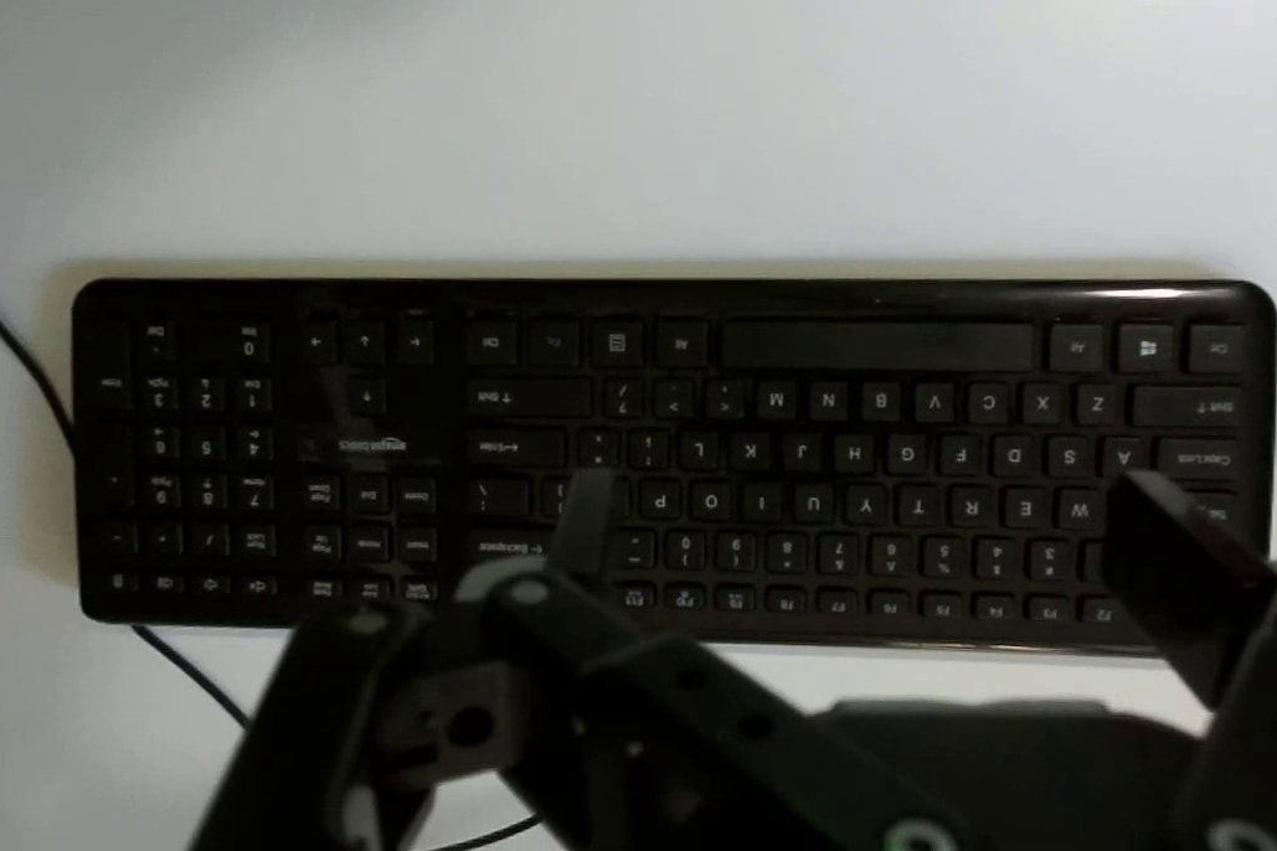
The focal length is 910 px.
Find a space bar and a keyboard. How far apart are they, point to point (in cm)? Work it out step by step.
Space bar: pixel (762, 344), depth ~ 33.3 cm
Keyboard: pixel (868, 433), depth ~ 33.4 cm
Gap in the image plane ~ 5.1 cm
Depth gap = 33.4 - 33.3 = 0.1 cm
Straight-line distance = sqrt(gap in the image plane**2 + depth gap**2) = sqrt(5.1**2 + 0.1**2) = 5.1 cm
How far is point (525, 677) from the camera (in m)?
0.109
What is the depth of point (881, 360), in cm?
32.9
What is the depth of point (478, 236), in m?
0.354
